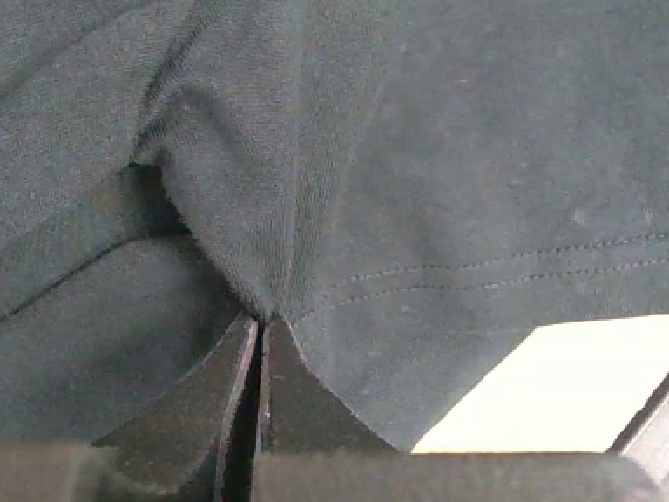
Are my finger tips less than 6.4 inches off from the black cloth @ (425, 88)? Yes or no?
Yes
